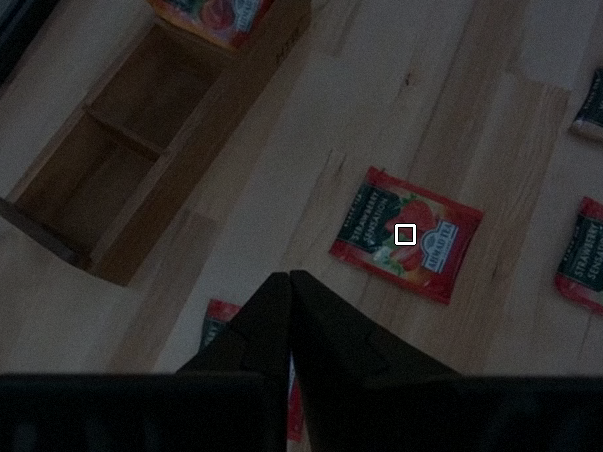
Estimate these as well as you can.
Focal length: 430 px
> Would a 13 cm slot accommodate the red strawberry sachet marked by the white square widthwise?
Yes
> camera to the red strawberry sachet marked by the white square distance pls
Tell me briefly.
Maybe 26.6 cm.
